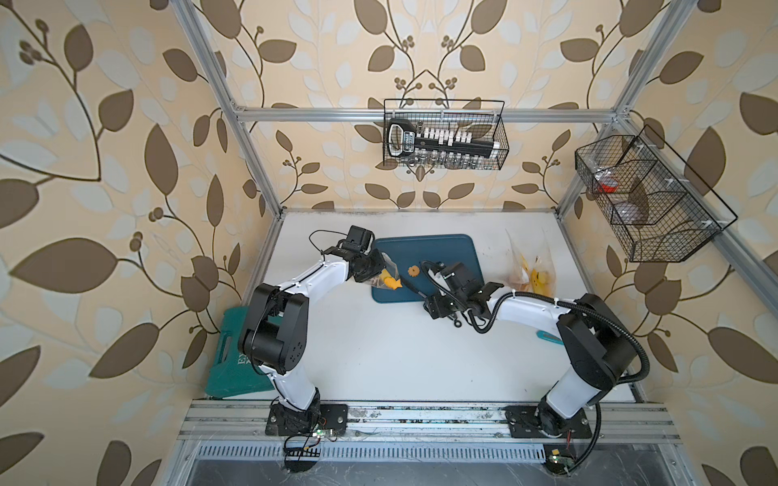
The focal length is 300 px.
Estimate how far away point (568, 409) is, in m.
0.607
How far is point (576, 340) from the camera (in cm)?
46.2
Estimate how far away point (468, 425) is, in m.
0.749
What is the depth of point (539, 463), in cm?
69.7
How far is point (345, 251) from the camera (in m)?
0.699
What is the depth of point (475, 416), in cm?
76.6
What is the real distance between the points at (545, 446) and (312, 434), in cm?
56.3
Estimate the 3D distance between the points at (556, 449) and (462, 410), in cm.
23.0
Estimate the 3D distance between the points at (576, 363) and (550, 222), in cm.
83.3
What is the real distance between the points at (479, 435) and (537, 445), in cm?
13.8
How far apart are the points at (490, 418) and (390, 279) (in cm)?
47.8
